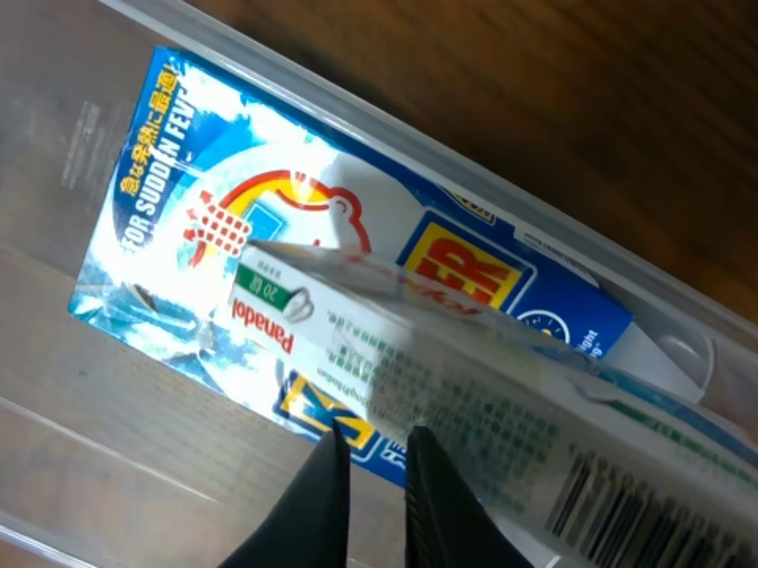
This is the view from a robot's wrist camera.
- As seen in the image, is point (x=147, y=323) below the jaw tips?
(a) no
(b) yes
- (a) no
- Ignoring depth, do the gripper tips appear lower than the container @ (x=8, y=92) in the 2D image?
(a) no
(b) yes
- (b) yes
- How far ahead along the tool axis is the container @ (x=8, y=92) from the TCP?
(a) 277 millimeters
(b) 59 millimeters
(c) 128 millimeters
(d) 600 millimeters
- (c) 128 millimeters
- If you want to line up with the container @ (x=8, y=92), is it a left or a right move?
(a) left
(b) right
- (a) left
